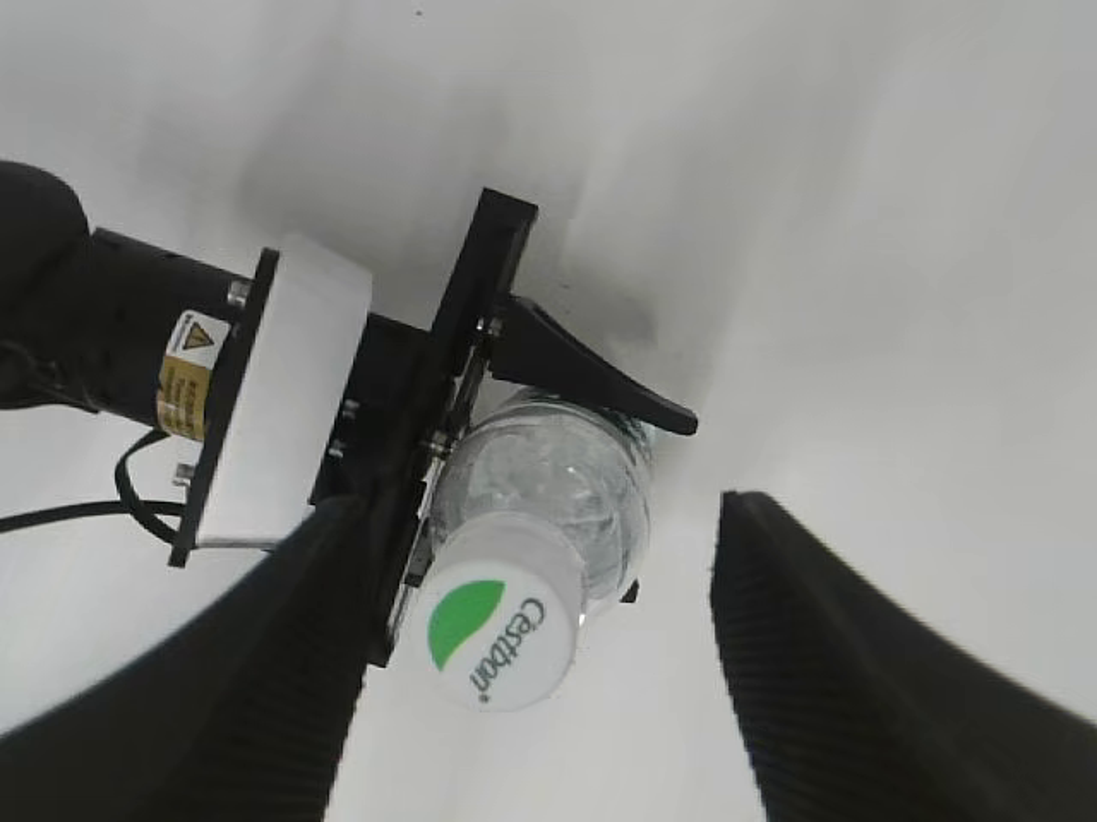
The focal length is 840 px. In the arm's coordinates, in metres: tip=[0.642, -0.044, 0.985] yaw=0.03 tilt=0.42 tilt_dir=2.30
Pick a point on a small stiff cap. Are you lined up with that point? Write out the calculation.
Small stiff cap: pixel (492, 641)
Spot straight below the gripper: (661, 415)
Error right in the picture ≈ -0.015 m
Error up in the picture ≈ -0.023 m
Picture right, in the arm's axes = (cos(yaw), sin(yaw)) = (cos(0.03), sin(0.03)) = (1.000, 0.030)
Picture up, in the arm's axes = (-sin(yaw), cos(yaw)) = (-0.030, 1.000)
Move = error right * picture right + error up * picture up = -0.015 * (1.000, 0.030) + (-0.023) * (-0.030, 1.000) = (-0.014, -0.023) m
Target = tip + move = (0.642, -0.044) + (-0.014, -0.023) = (0.628, -0.067) m
Distance to move = sqrt((-0.014)^2 + (-0.023)^2) = 0.027 m
Lined up (within 0.02 m)? 0.027 >= 0.02, so no
